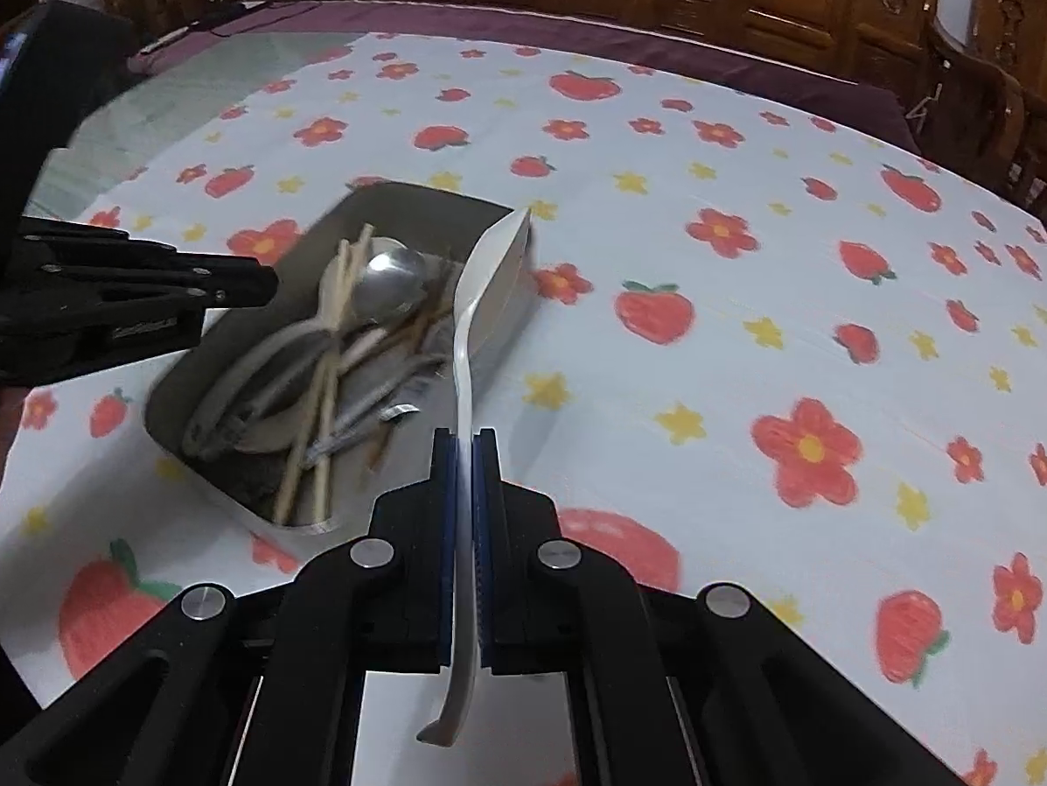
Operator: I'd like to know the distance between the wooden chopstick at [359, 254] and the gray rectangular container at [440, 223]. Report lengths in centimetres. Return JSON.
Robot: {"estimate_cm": 5.3}
